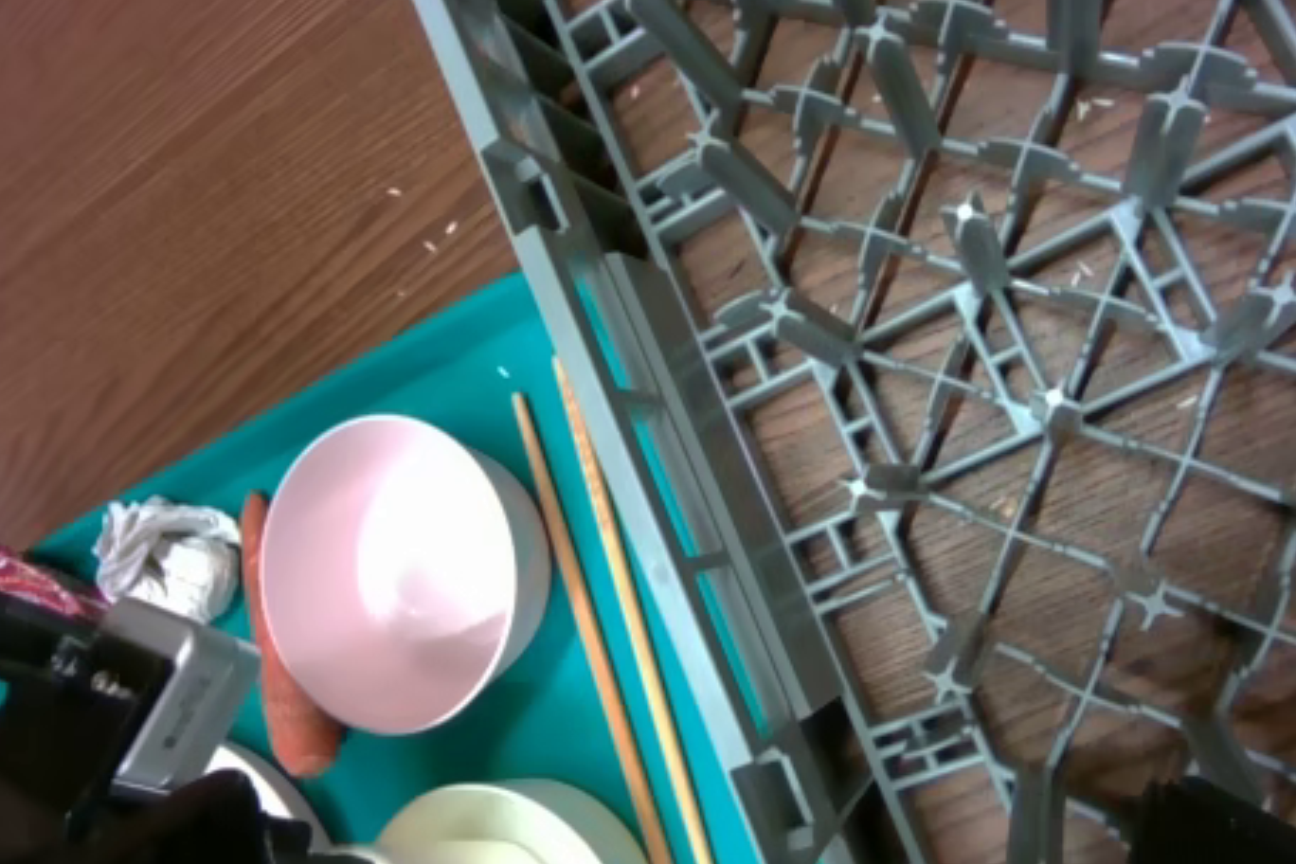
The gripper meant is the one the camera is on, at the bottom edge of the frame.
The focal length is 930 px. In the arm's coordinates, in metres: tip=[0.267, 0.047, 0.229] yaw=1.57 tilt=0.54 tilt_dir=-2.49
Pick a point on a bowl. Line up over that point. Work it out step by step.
Bowl: at (405, 535)
Going straight down, the gripper lands at: (941, 582)
Gap right in the image ≈ -0.210 m
Gap up in the image ≈ 0.012 m
Image right, in the arm's axes = (cos(yaw), sin(yaw)) = (cos(1.57), sin(1.57)) = (0.001, 1.000)
Image up, in the arm's axes = (-sin(yaw), cos(yaw)) = (-1.000, 0.001)
Move = gap right × image right + gap up × image up = -0.210 × (0.001, 1.000) + 0.012 × (-1.000, 0.001) = (-0.012, -0.210) m
Target = tip + move = (0.267, 0.047) + (-0.012, -0.210) = (0.255, -0.163) m
Length of the move = √((-0.012)² + (-0.210)²) = 0.210 m
Lined up before the move (within 0.02 m)? 0.210 ≥ 0.02, so no
